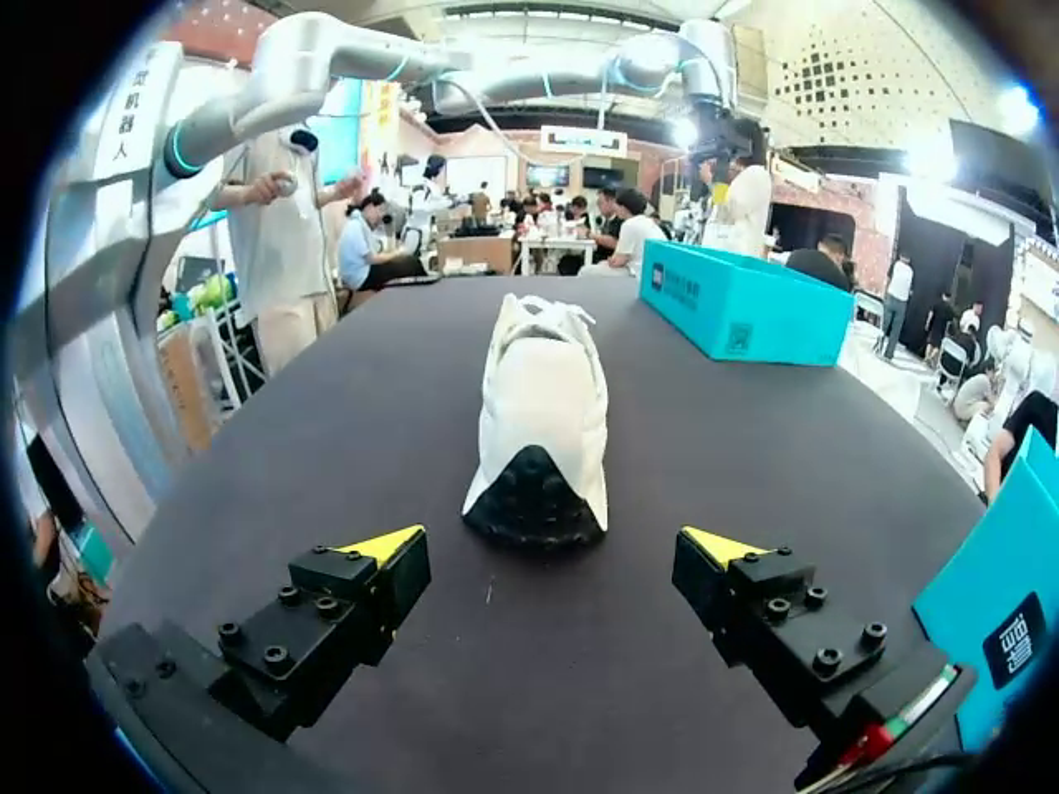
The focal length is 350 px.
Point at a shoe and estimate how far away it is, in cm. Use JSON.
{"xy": [538, 416], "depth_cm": 16.2}
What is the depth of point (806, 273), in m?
1.50
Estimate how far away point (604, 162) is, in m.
5.39
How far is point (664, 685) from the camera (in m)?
0.12
